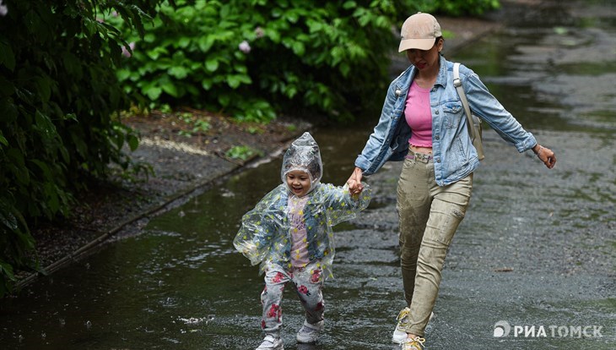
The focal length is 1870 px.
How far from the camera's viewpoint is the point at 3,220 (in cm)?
1082

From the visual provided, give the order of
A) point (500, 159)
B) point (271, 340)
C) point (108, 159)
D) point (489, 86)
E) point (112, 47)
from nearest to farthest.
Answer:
point (271, 340) < point (112, 47) < point (108, 159) < point (500, 159) < point (489, 86)

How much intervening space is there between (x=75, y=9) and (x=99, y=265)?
224 cm

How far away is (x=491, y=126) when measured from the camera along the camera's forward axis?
1029 cm

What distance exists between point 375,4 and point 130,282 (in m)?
11.6

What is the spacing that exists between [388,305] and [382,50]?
13877 millimetres

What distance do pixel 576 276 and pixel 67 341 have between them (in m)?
3.94

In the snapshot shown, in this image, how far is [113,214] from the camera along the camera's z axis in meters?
15.4

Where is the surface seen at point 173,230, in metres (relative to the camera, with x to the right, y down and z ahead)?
(-1.07, 0.44, 14.87)

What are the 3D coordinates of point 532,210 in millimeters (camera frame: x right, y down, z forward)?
(1929, 308, 16041)

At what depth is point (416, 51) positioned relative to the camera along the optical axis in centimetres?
982

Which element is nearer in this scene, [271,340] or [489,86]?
[271,340]

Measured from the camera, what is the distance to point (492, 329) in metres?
10.8

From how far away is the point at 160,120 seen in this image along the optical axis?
2178cm

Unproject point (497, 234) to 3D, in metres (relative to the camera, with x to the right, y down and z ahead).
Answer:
(1.49, 0.47, 14.73)

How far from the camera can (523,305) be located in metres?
11.6

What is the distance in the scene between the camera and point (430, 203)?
10.2m

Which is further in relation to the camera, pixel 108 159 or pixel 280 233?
pixel 108 159

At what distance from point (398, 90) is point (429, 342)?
55.6 inches

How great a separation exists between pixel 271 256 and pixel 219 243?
4161mm

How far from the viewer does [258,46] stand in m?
23.2

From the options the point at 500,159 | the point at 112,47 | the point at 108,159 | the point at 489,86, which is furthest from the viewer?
the point at 489,86

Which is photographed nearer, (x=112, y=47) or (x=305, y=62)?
(x=112, y=47)
